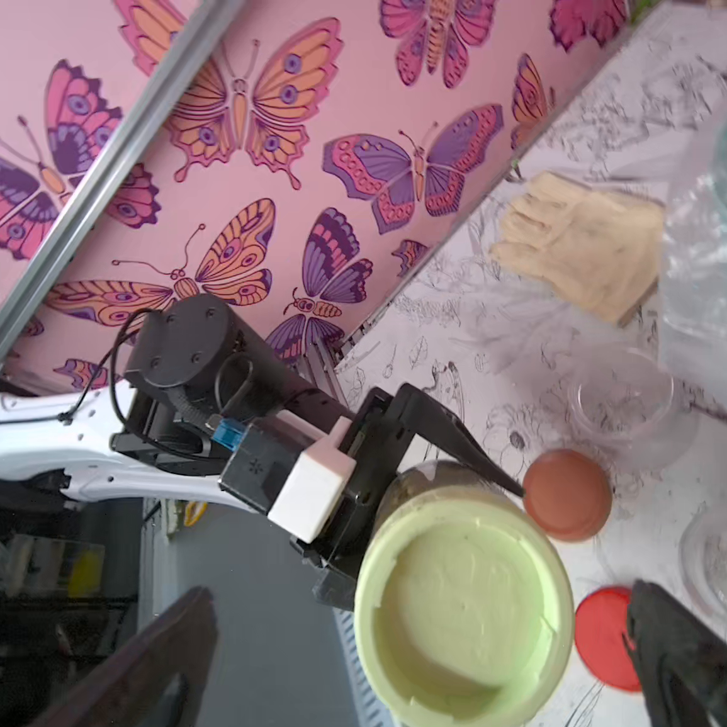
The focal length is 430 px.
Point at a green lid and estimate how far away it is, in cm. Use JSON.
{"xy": [461, 593], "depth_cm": 15.9}
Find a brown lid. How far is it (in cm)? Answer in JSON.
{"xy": [566, 501], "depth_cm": 40.9}
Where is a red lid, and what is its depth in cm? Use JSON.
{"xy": [600, 631], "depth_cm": 34.4}
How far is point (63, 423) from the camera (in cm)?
34.0
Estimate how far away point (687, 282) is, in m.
0.182
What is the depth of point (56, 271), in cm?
53.8
